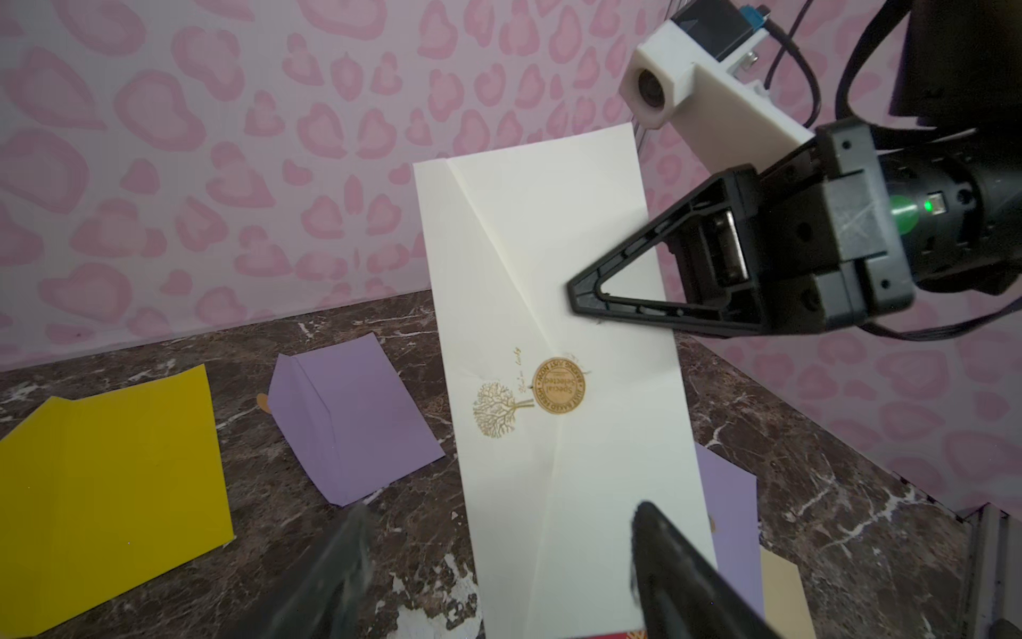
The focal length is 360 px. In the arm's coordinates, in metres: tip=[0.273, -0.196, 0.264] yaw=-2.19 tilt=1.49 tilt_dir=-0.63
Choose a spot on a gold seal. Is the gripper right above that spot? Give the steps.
Gold seal: at (558, 385)
Spot straight below the gripper: below the picture
Offset right in the picture ≈ 0.031 m
Offset up in the picture ≈ 0.074 m
Picture right, in the arm's axes = (cos(yaw), sin(yaw)) = (cos(-2.19), sin(-2.19)) = (-0.580, -0.814)
Picture up, in the arm's axes = (-sin(yaw), cos(yaw)) = (0.814, -0.580)
Move = offset right · picture right + offset up · picture up = 0.031 · (-0.580, -0.814) + 0.074 · (0.814, -0.580) = (0.042, -0.068) m
Target = tip + move = (0.273, -0.196) + (0.042, -0.068) = (0.315, -0.264) m
Distance to move = √(0.042² + (-0.068)²) = 0.080 m
Lined up (within 0.02 m)? 0.080 ≥ 0.02, so no
